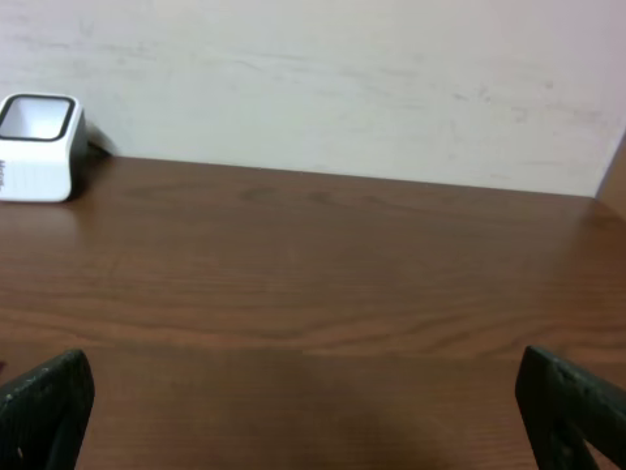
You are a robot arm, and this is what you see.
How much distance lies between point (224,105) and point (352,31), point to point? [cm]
roughly 18.0 centimeters
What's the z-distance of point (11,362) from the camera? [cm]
roughly 26.7 centimeters
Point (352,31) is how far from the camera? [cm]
roughly 50.5 centimeters
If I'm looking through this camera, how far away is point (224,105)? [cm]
roughly 53.7 centimeters
